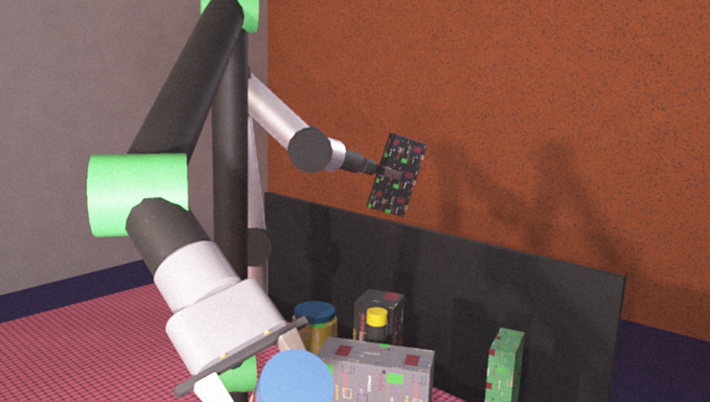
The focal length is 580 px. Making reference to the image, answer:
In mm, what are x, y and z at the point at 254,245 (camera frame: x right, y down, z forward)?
(-221, 98, 1267)

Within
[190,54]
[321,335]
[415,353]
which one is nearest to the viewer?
[190,54]

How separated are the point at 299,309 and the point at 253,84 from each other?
466 millimetres

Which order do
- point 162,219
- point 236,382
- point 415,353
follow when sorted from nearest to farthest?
point 162,219 → point 415,353 → point 236,382

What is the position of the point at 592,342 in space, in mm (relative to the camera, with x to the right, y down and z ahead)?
(489, 292, 1191)

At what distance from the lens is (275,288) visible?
1.870 metres

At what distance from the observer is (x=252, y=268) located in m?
1.292

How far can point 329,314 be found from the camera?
3.491 feet

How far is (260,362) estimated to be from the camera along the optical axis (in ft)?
3.844

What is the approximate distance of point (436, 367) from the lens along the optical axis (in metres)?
1.473

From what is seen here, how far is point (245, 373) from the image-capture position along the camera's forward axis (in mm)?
874

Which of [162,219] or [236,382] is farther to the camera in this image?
[236,382]

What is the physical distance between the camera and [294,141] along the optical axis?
3.669 ft

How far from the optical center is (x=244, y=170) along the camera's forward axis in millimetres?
794

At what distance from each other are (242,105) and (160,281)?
403 millimetres

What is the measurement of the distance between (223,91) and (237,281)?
1.310 ft

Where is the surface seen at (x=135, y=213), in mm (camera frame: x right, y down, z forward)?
(-161, 9, 423)

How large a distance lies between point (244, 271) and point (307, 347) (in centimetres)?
28.9

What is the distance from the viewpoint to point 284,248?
1814mm

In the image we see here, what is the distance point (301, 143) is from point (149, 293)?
0.683 meters

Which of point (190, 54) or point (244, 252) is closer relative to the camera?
point (190, 54)

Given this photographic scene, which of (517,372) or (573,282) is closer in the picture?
(517,372)

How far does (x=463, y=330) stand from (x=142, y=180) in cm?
111.1
